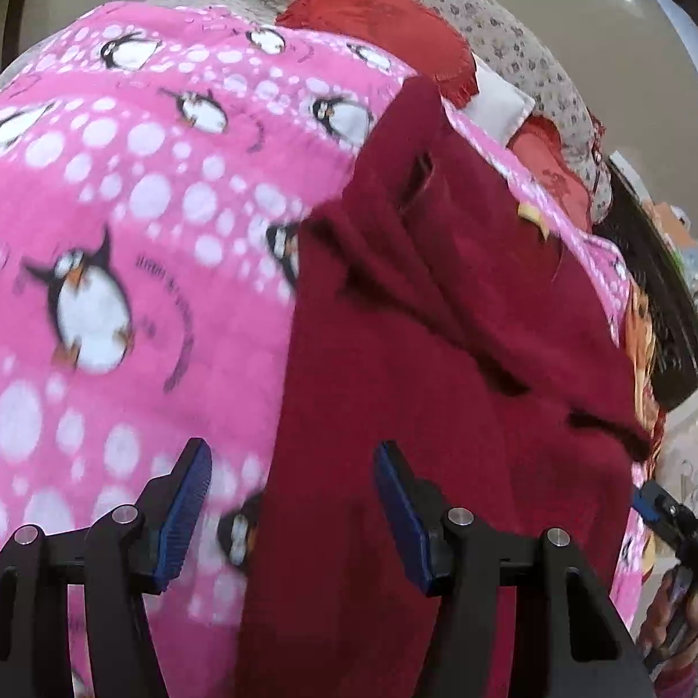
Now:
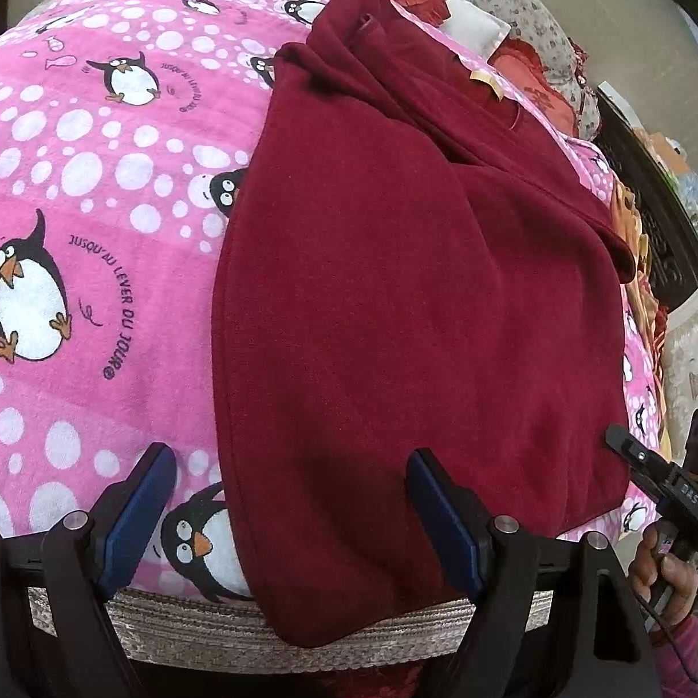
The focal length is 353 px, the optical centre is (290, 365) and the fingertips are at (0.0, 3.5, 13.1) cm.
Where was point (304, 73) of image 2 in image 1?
[338, 267]
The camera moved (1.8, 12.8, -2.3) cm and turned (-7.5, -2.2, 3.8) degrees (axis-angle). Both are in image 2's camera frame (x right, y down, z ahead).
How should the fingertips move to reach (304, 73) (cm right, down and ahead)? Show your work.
Same point in image 1: (338, 267)
Lens distortion: too large to triangulate
Depth by eye ≈ 17.7 cm
Right of the camera ≈ 0.9 cm
Down from the camera ≈ -19.6 cm
From the fingertips = (right, down, depth) - fingertips = (0.9, -19.6, 17.7) - (0.0, 3.5, 13.1) = (0.9, -23.1, 4.6) cm
Between the fingers? no
